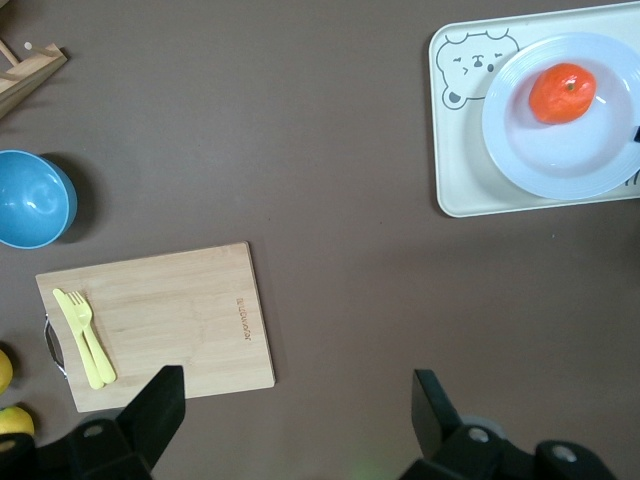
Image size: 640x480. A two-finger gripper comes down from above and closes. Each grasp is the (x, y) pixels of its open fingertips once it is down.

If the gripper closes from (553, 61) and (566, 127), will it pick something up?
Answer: Yes

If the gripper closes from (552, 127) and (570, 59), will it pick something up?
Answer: Yes

